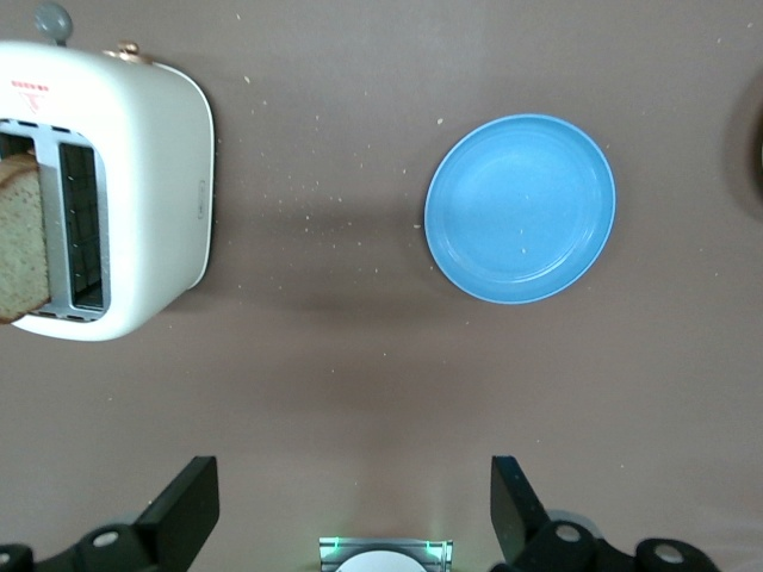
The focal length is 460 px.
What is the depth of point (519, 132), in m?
0.46
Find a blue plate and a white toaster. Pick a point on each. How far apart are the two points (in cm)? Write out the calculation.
Blue plate: at (521, 209), depth ≈ 49.6 cm
White toaster: at (149, 167), depth ≈ 34.8 cm
Gap across the image ≈ 32.5 cm
Depth gap = 49.6 − 34.8 = 14.8 cm
Distance = √(gap across the image² + depth gap²) = √(32.5² + 14.8²) = 35.7 cm
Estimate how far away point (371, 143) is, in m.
0.48
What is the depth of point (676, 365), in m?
0.57
